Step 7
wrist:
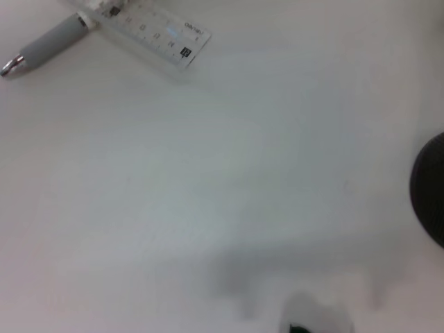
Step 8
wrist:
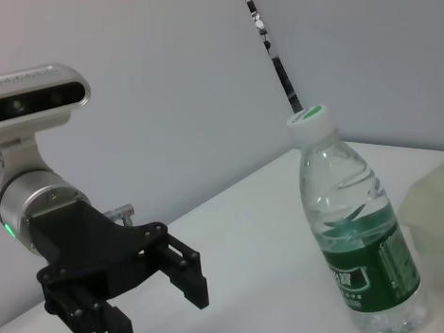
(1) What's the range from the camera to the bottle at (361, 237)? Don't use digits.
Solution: forty centimetres
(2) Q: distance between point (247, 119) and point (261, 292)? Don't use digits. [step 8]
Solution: forty-three centimetres
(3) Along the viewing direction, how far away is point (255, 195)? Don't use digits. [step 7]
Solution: twenty-four centimetres
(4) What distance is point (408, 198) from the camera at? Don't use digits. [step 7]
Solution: twenty-four centimetres
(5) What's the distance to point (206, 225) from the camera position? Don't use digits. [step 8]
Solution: eighty-three centimetres
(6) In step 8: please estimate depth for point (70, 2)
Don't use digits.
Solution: eighty-four centimetres
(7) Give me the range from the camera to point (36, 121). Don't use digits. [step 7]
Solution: twenty-four centimetres
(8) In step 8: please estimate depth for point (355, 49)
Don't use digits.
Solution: seventy-five centimetres
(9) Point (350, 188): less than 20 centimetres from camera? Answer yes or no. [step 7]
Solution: no
